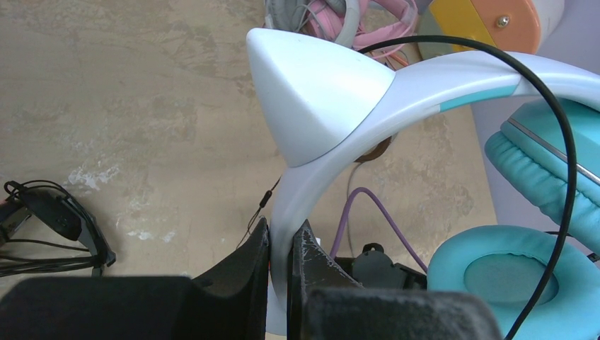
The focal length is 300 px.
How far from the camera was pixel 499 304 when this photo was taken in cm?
15.7

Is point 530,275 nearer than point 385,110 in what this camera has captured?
No

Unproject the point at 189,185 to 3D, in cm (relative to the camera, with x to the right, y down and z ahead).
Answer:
(-19.7, 2.2, 52.1)

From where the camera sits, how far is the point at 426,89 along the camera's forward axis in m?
0.092

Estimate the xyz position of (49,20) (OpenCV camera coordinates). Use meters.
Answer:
(-0.406, -0.241, 0.478)

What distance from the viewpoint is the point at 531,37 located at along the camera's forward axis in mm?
573

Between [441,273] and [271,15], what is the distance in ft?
1.788

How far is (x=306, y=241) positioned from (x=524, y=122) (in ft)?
0.312

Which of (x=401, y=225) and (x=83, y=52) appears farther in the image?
(x=401, y=225)

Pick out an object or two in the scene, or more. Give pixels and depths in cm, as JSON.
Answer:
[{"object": "padded teal ear cups", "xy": [495, 276], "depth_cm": 17.0}]

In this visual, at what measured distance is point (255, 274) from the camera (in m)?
0.080

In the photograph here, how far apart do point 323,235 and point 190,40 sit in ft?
1.469

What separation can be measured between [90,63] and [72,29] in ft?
0.201

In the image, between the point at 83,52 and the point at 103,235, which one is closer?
the point at 103,235

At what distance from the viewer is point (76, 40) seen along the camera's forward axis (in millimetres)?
489

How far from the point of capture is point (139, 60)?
0.521m

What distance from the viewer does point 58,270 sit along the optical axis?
40.9 cm

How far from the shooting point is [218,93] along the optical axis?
56.5 cm
